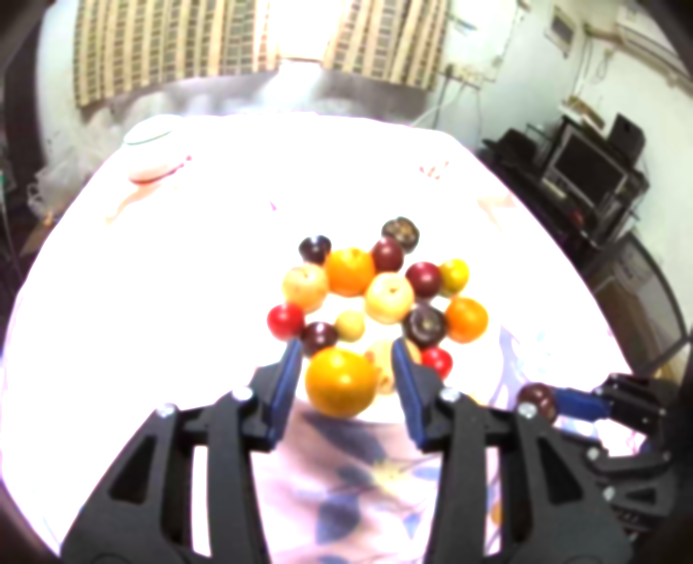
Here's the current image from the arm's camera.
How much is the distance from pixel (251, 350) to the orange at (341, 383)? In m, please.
~0.107 metres

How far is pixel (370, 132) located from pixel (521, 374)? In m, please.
~0.569 metres

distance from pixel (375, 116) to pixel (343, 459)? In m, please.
~1.198 metres

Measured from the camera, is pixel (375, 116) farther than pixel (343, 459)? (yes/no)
yes

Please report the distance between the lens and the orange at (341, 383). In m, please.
~0.092 metres

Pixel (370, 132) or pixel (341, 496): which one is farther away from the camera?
pixel (370, 132)

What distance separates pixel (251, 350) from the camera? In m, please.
~0.175 metres

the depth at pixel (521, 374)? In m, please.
~0.229 metres

